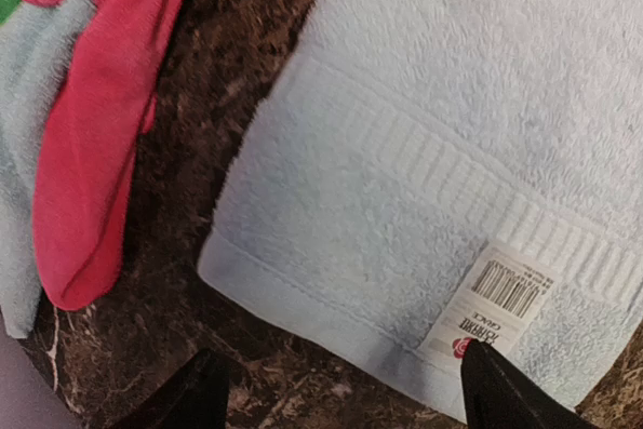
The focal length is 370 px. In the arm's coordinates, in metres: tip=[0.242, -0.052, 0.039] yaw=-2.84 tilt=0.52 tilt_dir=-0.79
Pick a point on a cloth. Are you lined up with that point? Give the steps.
Cloth: at (483, 85)
Spot straight below the gripper: (368, 324)
Gap right in the picture: about 0.042 m
Gap up in the picture: about 0.082 m
Picture right, in the arm's axes = (cos(yaw), sin(yaw)) = (cos(-2.84), sin(-2.84)) = (-0.955, -0.297)
Picture up, in the arm's axes = (-sin(yaw), cos(yaw)) = (0.297, -0.955)
Move = gap right * picture right + gap up * picture up = 0.042 * (-0.955, -0.297) + 0.082 * (0.297, -0.955) = (-0.016, -0.091) m
New position = tip + move = (0.242, -0.052) + (-0.016, -0.091) = (0.226, -0.143) m
Length of the move = sqrt((-0.016)^2 + (-0.091)^2) = 0.092 m
Lined up (within 0.02 m)? 0.092 >= 0.02, so no
